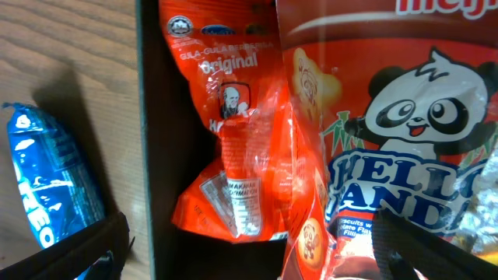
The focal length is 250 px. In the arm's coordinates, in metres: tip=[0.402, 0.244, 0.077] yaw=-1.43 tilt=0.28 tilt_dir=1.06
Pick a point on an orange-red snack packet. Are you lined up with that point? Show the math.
Orange-red snack packet: at (232, 140)
Going straight down, the gripper lands at: (261, 192)
Offset right in the picture ≈ -0.013 m
Offset up in the picture ≈ 0.027 m
Picture right, in the arm's axes = (cos(yaw), sin(yaw)) = (cos(-1.43), sin(-1.43)) = (0.140, -0.990)
Picture up, in the arm's axes = (-sin(yaw), cos(yaw)) = (0.990, 0.140)
Move = offset right × picture right + offset up × picture up = -0.013 × (0.140, -0.990) + 0.027 × (0.990, 0.140) = (0.025, 0.017) m
Target = tip + move = (0.402, 0.244) + (0.025, 0.017) = (0.427, 0.261) m
Distance to move = √(0.025² + 0.017²) = 0.030 m
Lined up (within 0.02 m)? 0.030 ≥ 0.02, so no
